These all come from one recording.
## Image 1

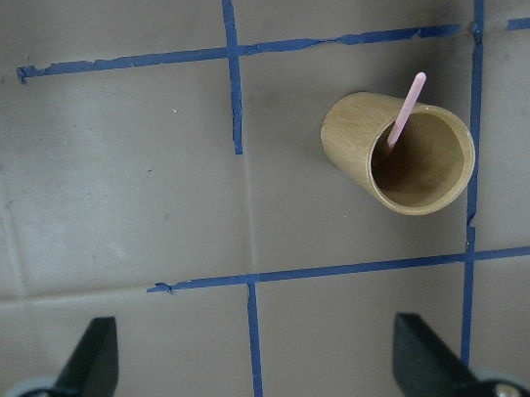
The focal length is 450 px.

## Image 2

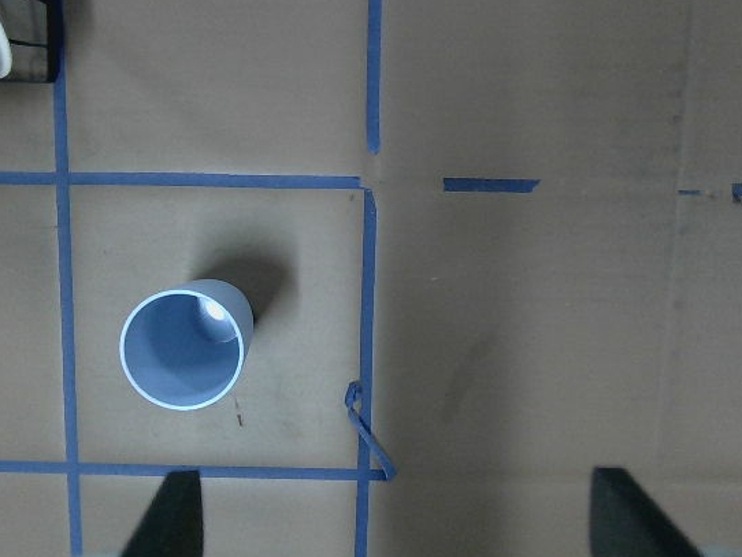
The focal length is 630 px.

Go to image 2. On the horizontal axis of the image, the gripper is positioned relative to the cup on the right.
